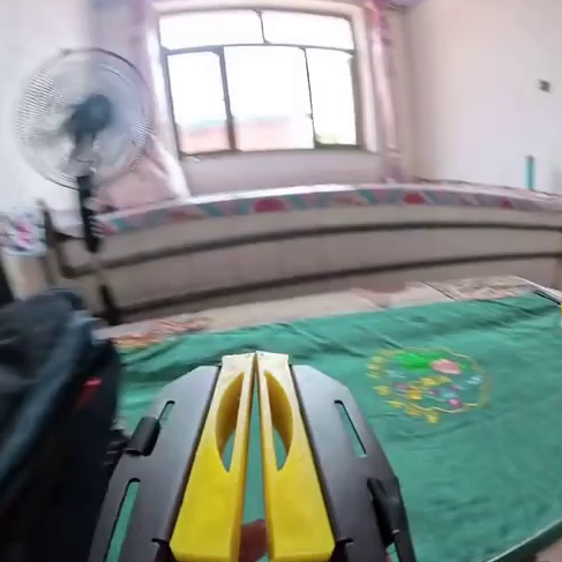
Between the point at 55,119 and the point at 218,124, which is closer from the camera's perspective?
the point at 55,119

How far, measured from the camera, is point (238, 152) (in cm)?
303.4

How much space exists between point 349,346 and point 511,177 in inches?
111.86

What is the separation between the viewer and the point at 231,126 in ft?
9.900

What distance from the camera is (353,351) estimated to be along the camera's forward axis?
769 millimetres

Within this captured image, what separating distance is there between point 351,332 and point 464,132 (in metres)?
3.116

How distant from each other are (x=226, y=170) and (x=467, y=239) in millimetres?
2150

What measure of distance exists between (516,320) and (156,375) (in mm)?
1062

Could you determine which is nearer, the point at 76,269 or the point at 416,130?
the point at 76,269

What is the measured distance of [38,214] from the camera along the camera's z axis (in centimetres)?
117.3

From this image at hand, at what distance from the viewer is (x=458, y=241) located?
71.73 inches

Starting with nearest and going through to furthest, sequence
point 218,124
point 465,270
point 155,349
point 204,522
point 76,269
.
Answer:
point 204,522 → point 155,349 → point 76,269 → point 465,270 → point 218,124

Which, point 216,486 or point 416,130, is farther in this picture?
point 416,130

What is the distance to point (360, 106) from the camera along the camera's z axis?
329.3 cm

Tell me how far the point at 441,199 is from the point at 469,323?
1.107 metres

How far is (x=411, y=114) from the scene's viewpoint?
3.368 m

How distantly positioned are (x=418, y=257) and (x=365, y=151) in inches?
79.31

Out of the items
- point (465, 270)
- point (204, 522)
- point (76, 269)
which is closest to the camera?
point (204, 522)

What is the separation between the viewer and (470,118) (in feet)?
9.139

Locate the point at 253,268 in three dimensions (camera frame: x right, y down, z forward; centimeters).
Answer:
(-12.9, -6.3, 153.1)

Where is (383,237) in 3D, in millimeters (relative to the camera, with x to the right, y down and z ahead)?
(531, -242, 1668)

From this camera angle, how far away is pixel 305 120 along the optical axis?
3.180 meters

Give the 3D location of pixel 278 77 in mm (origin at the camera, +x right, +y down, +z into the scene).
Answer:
(5, -2065, 3023)
